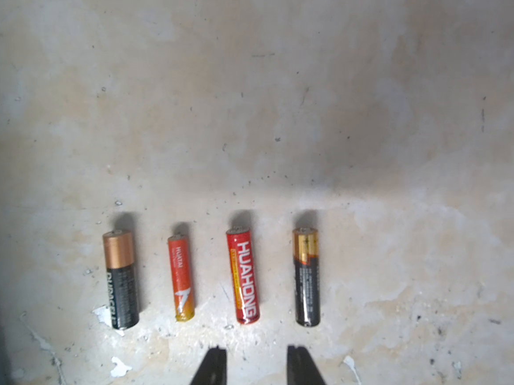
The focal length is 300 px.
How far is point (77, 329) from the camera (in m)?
0.169
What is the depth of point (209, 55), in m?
0.153
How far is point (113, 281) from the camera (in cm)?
15.3
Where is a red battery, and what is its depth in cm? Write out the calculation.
Position in the image: (242, 276)
Edges: (237, 226), (249, 324)
Size in pixels = √((249 − 237)² + (324 − 226)²) = 99 px
Actual size ≈ 4.9 cm
Depth = focal length × actual size ÷ size in pixels = 300 × 4.9 ÷ 99 = 14.8 cm
